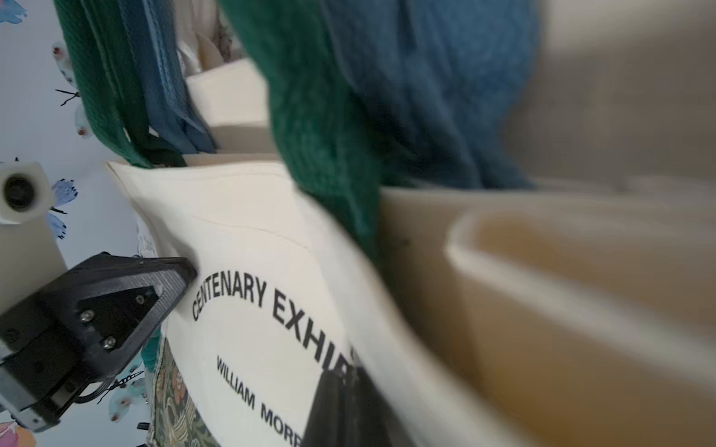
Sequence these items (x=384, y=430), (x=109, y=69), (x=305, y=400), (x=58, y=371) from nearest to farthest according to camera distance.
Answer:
(x=384, y=430) < (x=305, y=400) < (x=109, y=69) < (x=58, y=371)

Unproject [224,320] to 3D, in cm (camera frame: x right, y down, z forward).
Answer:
(-6.9, 4.6, 15.2)

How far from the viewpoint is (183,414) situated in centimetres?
21.3

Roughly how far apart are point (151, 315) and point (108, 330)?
2.4 cm

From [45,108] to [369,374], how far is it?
0.719 m

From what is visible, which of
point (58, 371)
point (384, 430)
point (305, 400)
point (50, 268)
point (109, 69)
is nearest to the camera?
point (384, 430)

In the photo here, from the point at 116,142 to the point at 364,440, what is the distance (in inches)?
6.87

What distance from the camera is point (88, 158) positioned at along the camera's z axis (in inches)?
21.22

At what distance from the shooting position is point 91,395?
0.187m

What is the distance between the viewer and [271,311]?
121mm

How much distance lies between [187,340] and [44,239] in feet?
0.353

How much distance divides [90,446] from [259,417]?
0.780 metres

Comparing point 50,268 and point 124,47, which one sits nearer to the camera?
point 124,47

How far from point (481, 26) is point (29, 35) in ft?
2.451

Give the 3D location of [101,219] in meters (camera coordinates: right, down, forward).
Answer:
(-0.510, -0.007, 0.567)

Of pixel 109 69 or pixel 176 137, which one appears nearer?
pixel 109 69

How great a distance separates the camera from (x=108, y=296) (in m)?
0.176

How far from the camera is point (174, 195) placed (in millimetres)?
152

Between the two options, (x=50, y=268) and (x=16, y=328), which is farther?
(x=50, y=268)

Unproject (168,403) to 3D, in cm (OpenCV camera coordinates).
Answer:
(-15.3, 13.5, 23.8)

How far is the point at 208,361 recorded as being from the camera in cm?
17.1

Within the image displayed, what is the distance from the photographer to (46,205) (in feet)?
0.576

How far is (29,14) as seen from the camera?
1.495 ft
